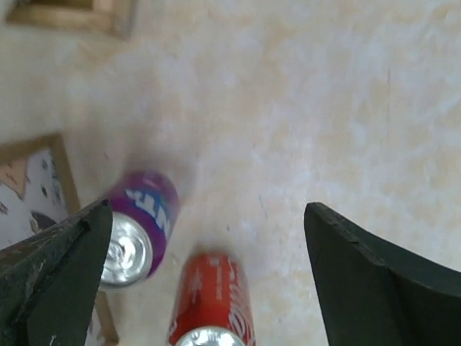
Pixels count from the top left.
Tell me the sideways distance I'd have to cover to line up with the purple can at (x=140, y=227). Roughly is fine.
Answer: Roughly 2 inches left.
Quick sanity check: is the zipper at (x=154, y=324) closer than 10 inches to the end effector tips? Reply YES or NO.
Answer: No zipper in view, so I can't say.
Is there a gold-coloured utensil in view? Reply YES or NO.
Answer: NO
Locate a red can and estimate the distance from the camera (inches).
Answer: (x=215, y=321), 10 inches
